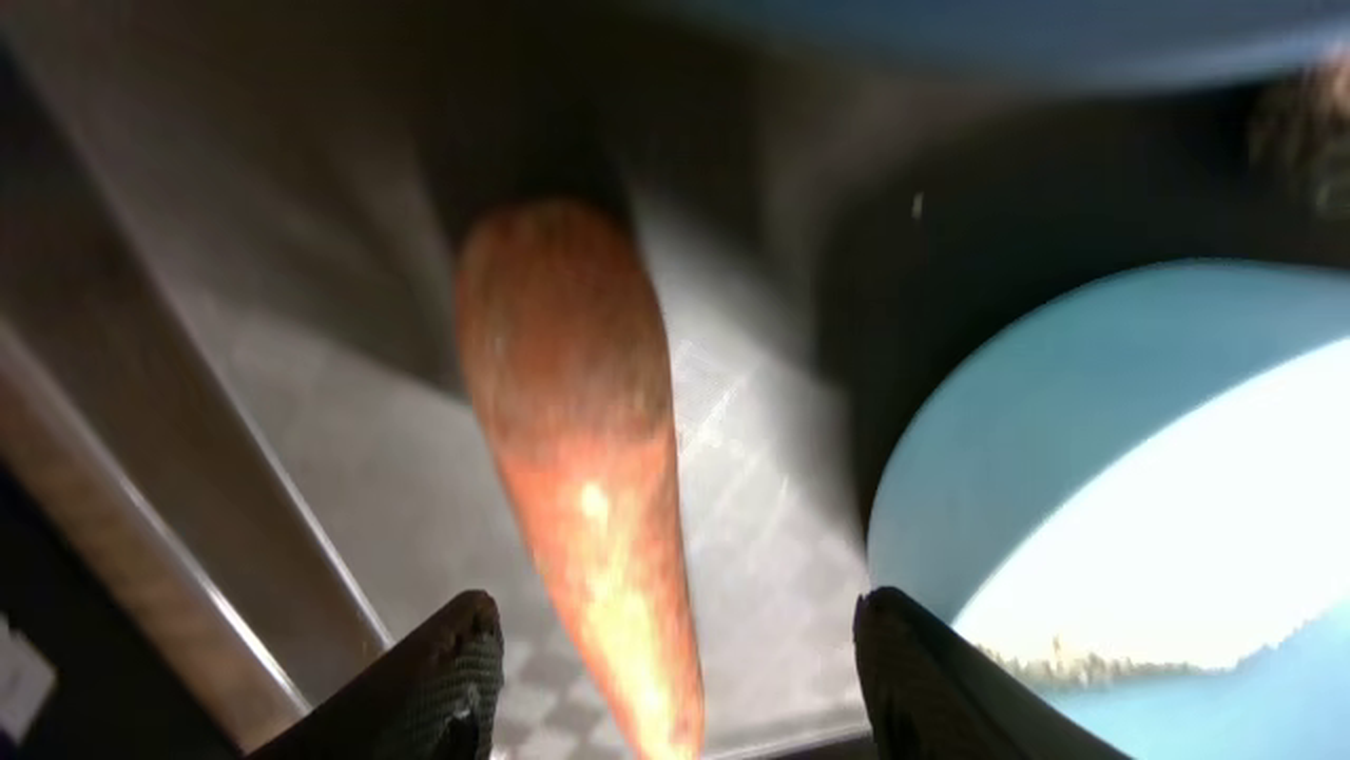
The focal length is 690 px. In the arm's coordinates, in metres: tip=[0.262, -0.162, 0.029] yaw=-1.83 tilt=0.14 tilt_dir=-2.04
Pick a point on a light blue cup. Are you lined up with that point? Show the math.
Light blue cup: pixel (1173, 347)
Going straight down, the gripper lands at: (662, 549)
Gap right in the image ≈ 0.069 m
Gap up in the image ≈ 0.036 m
Image right, in the arm's axes = (cos(yaw), sin(yaw)) = (cos(-1.83), sin(-1.83)) = (-0.256, -0.967)
Image up, in the arm's axes = (-sin(yaw), cos(yaw)) = (0.967, -0.256)
Move = gap right × image right + gap up × image up = 0.069 × (-0.256, -0.967) + 0.036 × (0.967, -0.256) = (0.017, -0.076) m
Target = tip + move = (0.262, -0.162) + (0.017, -0.076) = (0.279, -0.238) m
Distance to move = √(0.017² + (-0.076)²) = 0.078 m
Lined up (within 0.02 m)? 0.078 ≥ 0.02, so no
